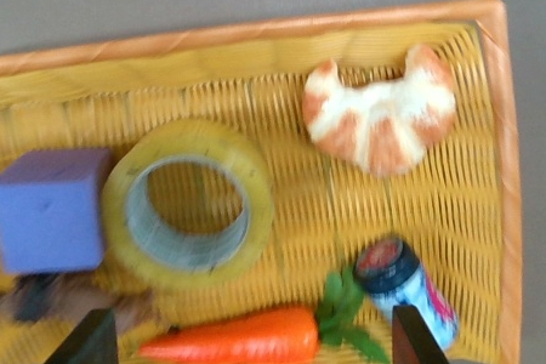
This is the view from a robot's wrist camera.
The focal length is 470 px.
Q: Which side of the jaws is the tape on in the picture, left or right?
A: left
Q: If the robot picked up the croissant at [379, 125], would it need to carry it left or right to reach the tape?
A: left
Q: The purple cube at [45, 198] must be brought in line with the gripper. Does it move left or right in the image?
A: right
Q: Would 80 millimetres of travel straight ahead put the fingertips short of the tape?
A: yes
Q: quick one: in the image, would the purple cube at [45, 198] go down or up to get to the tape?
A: down
